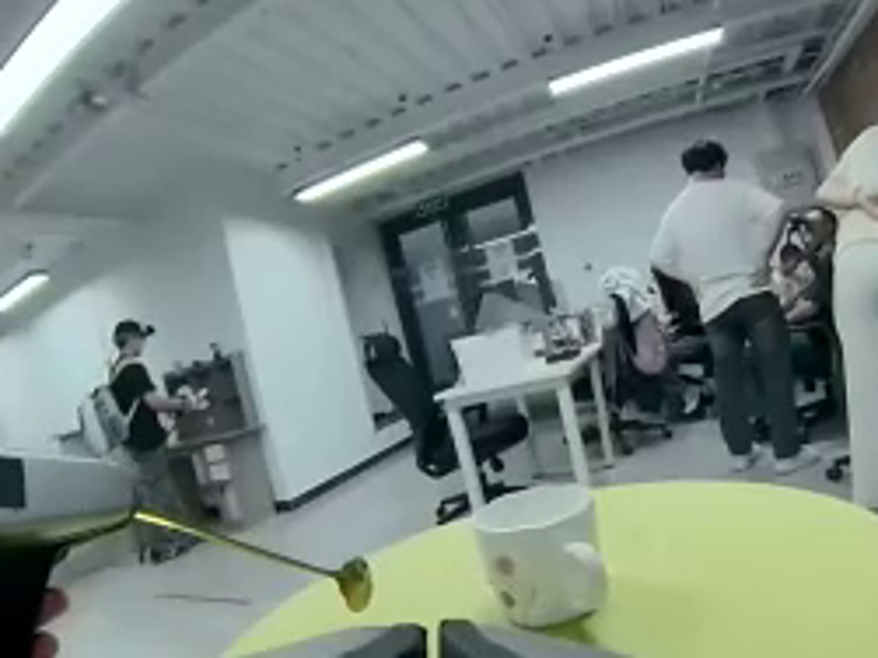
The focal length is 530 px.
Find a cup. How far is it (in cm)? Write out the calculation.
Location: (540, 533)
Edge pixels: (485, 568), (595, 546)
Apparent size = √((595 - 485)² + (568 - 546)²) = 112 px
Actual size ≈ 9.3 cm
Distance = focal length · actual size / apparent size = 530 · 9.3 / 112 = 44.0 cm
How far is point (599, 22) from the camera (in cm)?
367.6
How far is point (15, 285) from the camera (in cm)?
496.6
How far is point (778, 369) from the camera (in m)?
2.415
